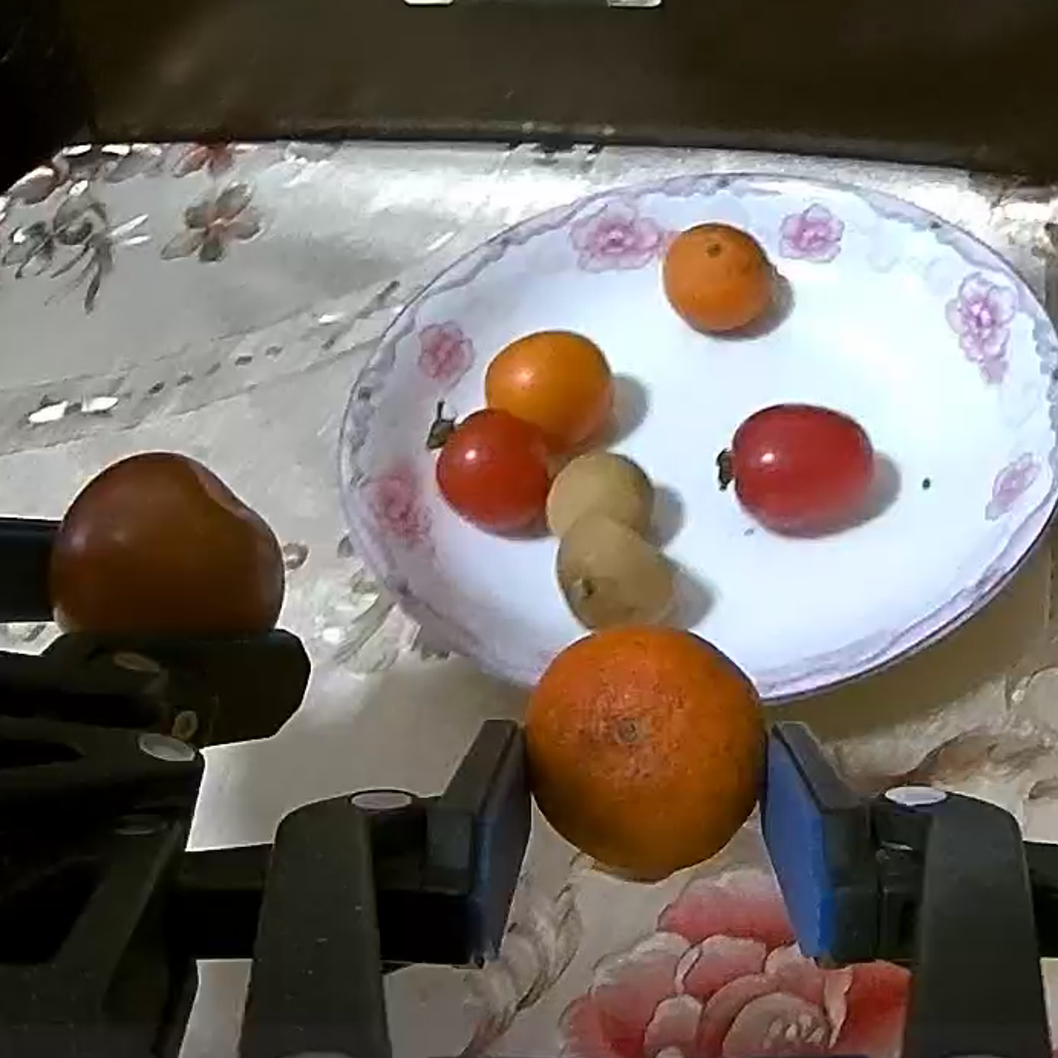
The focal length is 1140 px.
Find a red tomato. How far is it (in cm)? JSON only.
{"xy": [798, 463], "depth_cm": 26.0}
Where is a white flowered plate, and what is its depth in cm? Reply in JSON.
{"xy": [908, 325], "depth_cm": 30.8}
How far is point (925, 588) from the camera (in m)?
0.246
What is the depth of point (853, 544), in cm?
26.9
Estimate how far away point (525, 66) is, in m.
0.375
